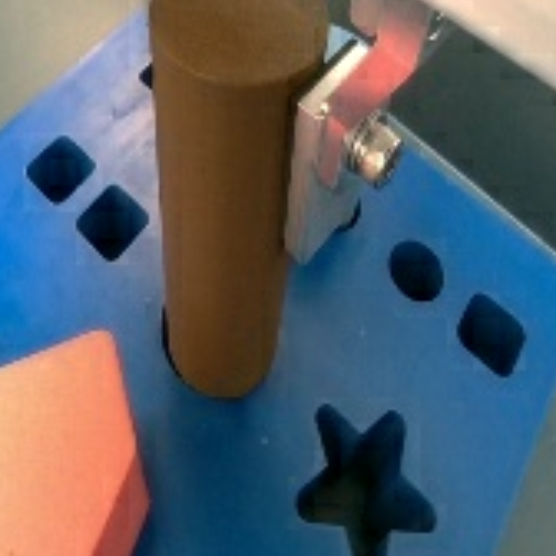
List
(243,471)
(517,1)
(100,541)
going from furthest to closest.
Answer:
1. (243,471)
2. (100,541)
3. (517,1)

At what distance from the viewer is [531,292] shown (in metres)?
0.219

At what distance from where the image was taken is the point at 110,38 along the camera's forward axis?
9.83 inches

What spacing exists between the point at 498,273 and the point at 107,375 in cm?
16.4

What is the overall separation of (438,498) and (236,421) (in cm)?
7.0

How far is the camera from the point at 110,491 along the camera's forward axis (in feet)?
0.381

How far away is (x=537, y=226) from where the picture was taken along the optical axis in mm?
297

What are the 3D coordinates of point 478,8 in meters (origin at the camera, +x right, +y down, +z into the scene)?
(0.028, -0.029, 0.076)

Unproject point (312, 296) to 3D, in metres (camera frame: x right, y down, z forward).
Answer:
(0.013, 0.005, 0.204)

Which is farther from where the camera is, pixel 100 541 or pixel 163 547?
pixel 163 547

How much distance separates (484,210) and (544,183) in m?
0.076

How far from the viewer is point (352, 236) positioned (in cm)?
21.9

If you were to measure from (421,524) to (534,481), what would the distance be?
85 millimetres

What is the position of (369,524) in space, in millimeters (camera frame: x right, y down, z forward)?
(36, 74, 212)

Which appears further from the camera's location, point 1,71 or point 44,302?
point 1,71

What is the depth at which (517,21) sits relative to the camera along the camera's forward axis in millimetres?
73

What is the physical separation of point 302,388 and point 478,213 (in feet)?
0.337

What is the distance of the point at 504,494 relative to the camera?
18.3 centimetres

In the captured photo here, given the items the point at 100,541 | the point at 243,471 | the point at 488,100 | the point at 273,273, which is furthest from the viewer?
the point at 488,100

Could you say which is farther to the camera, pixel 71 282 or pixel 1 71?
pixel 1 71

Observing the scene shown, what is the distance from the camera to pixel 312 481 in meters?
0.178

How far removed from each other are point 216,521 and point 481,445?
0.095 meters

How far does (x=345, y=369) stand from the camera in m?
0.194
